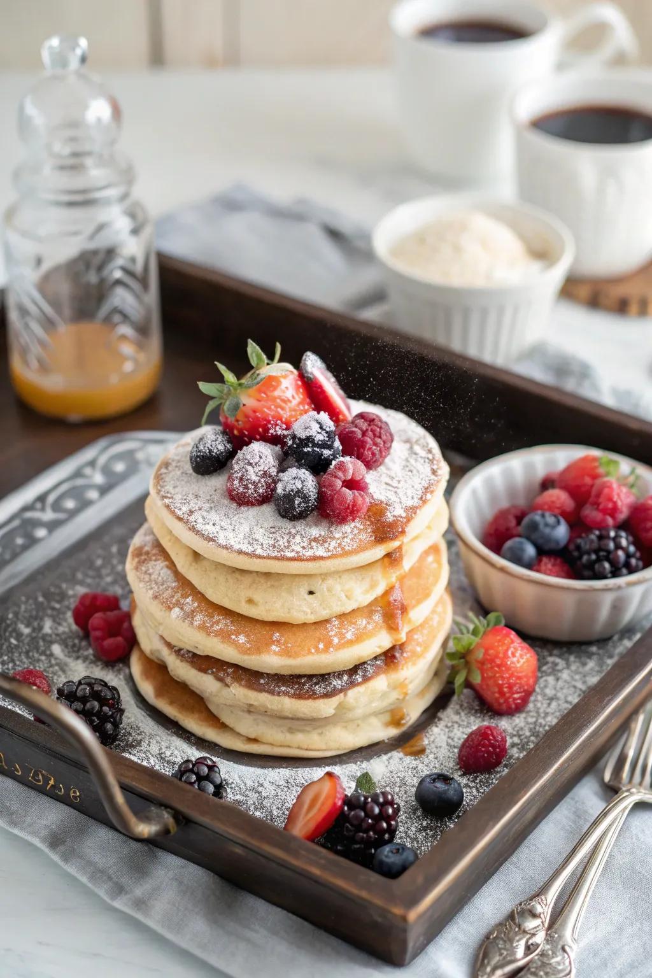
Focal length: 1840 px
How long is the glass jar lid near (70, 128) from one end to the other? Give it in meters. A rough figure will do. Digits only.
0.07
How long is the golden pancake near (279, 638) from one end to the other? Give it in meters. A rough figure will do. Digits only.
0.10
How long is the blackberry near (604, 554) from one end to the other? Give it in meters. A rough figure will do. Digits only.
0.03
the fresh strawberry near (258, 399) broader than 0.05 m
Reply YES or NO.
NO
